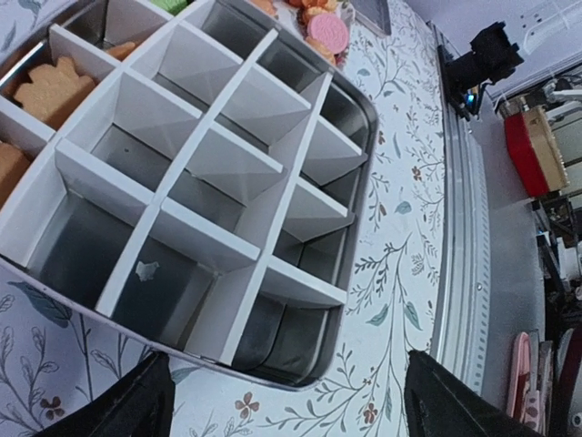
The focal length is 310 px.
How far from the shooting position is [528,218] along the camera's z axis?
606 mm

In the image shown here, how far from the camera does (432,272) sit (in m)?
0.280

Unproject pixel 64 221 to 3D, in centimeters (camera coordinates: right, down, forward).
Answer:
(-10.5, 0.4, 11.9)

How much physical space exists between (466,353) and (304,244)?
0.254 m

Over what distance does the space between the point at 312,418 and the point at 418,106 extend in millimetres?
370

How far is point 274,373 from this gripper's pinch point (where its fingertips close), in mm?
41

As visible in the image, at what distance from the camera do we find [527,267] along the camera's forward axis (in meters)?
0.507

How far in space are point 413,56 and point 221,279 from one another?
18.02 inches

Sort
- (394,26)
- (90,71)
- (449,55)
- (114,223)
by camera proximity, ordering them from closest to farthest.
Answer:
1. (90,71)
2. (114,223)
3. (394,26)
4. (449,55)

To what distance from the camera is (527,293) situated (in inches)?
18.73

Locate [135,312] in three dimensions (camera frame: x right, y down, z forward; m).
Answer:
(-0.072, 0.047, 0.130)

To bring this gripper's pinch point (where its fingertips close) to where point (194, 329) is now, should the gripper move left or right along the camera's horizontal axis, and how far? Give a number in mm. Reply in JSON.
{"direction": "left", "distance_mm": 46}

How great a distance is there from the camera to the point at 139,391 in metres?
0.069

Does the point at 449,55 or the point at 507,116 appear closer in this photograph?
the point at 449,55

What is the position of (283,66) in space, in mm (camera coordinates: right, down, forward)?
(-3, -96, 187)

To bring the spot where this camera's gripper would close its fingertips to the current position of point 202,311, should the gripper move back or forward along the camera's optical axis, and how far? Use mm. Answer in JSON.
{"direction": "forward", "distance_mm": 48}

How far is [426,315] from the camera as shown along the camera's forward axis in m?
0.258

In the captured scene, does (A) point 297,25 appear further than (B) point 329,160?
Yes

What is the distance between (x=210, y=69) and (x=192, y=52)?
0.014 m

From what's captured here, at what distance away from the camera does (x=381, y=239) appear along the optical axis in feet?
0.812

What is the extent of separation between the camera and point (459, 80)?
1.548ft

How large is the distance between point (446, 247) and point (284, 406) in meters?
0.241

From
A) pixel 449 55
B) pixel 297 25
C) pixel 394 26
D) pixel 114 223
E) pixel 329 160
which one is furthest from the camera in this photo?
pixel 449 55

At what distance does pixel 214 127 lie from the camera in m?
0.126

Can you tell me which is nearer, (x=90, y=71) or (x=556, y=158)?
(x=90, y=71)

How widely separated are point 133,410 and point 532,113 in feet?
3.160

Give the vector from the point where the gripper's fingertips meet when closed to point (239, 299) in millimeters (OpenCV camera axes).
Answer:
(-18, -21, 15)
